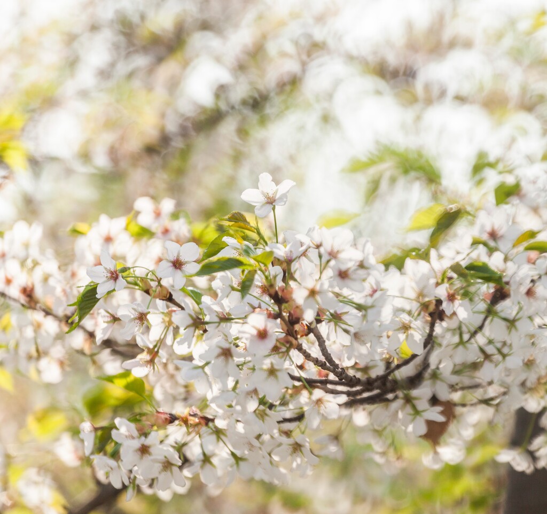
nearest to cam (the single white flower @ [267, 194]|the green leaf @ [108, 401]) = the single white flower
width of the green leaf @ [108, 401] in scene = 1 inch
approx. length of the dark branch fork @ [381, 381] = 7 inches
